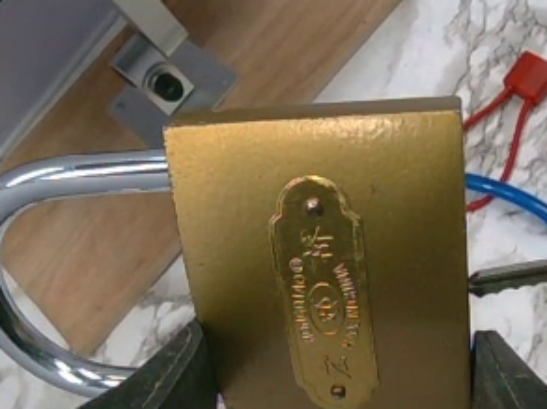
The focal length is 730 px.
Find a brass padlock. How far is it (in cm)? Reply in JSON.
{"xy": [322, 211], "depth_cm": 12.2}
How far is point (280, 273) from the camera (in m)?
0.13
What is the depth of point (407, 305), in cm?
13.0
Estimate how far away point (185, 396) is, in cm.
10.4
